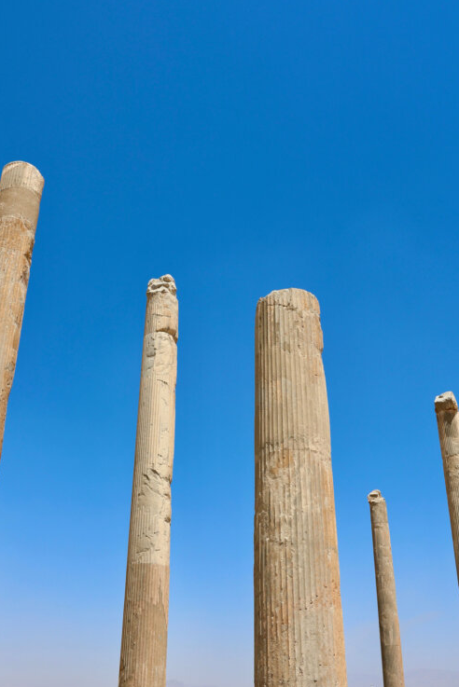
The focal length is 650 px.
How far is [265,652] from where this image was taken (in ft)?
23.4

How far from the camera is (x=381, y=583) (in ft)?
85.4

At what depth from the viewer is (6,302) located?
11.8 m

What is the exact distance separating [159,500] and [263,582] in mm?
7923

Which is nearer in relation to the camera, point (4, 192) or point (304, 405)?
point (304, 405)

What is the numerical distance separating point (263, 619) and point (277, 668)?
54 centimetres

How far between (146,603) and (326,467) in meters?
7.74

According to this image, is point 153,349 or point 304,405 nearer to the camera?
point 304,405

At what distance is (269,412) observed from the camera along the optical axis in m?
8.32

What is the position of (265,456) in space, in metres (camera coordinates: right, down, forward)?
(0.45, 1.42, 8.12)

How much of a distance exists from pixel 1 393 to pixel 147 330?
6.42 m

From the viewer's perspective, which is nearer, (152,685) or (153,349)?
(152,685)

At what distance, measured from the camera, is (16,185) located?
1313cm

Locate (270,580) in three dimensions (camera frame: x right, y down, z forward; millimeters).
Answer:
(463, 2718, 7388)

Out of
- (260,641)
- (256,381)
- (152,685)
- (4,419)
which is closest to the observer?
(260,641)

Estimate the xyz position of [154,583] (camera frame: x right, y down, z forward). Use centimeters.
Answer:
(-166, 530, 1418)

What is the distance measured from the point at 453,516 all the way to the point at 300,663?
15.1 m

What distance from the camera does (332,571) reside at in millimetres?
7507

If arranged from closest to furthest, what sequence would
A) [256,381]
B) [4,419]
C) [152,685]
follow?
[256,381] < [4,419] < [152,685]

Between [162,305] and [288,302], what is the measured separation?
29.2 feet

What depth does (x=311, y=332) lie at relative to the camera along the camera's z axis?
8.79 metres

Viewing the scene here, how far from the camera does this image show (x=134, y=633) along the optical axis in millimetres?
13648

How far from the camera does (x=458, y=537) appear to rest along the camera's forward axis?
2020 cm
